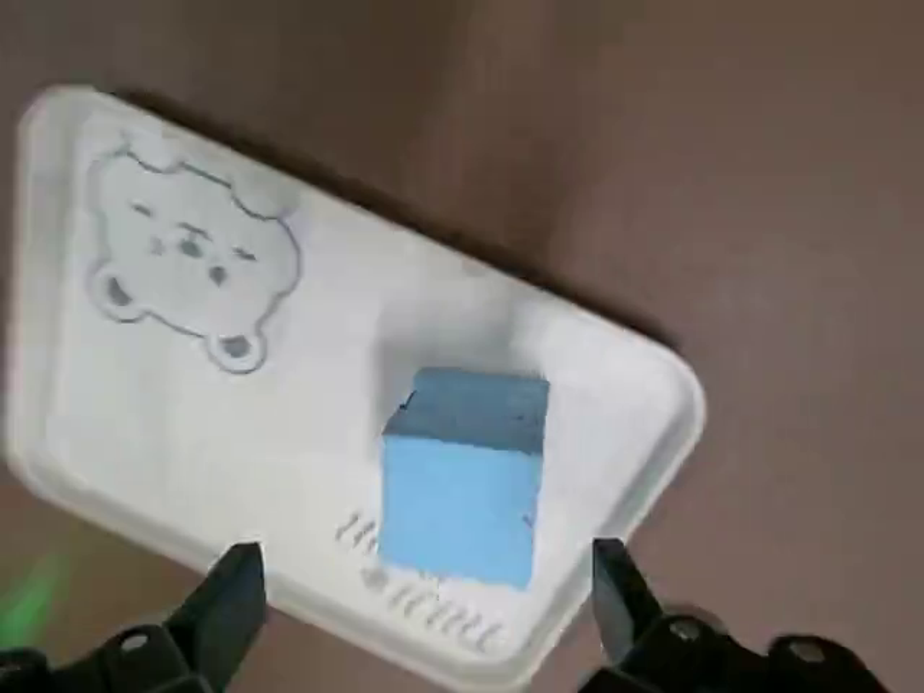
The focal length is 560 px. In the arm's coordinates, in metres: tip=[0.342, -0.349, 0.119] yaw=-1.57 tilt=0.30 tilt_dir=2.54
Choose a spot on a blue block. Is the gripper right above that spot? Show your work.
Blue block: pixel (458, 501)
Where the gripper would land: (466, 444)
Gap right in the image ≈ -0.002 m
Gap up in the image ≈ -0.022 m
Image right, in the arm's axes = (cos(yaw), sin(yaw)) = (cos(-1.57), sin(-1.57)) = (0.001, -1.000)
Image up, in the arm's axes = (-sin(yaw), cos(yaw)) = (1.000, 0.001)
Move = gap right · image right + gap up · image up = -0.002 · (0.001, -1.000) + (-0.022) · (1.000, 0.001) = (-0.022, 0.002) m
Target = tip + move = (0.342, -0.349) + (-0.022, 0.002) = (0.320, -0.347) m
Distance to move = √((-0.022)² + 0.002²) = 0.022 m
Lined up (within 0.02 m)? 0.022 ≥ 0.02, so no
